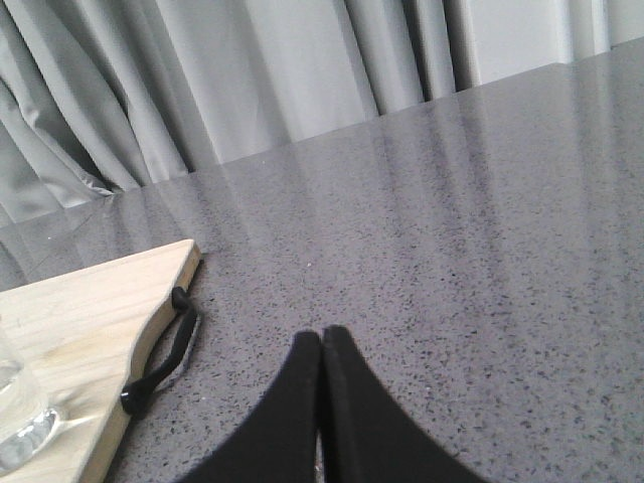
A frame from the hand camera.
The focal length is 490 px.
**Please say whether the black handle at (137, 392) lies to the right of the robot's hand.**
No

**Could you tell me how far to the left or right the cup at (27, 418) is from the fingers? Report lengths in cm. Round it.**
Left: 15 cm

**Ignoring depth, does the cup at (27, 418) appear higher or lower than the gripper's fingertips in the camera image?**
Lower

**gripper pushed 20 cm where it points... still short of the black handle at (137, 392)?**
No

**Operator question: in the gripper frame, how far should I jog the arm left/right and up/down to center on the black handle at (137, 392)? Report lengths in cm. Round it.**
Left: 10 cm, then down: 10 cm

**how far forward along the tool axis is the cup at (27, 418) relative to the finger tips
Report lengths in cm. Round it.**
11 cm

